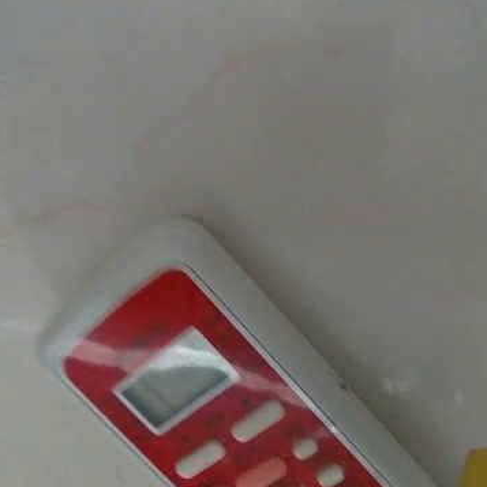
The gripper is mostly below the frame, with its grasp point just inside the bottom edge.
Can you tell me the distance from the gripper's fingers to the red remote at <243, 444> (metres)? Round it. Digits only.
0.03
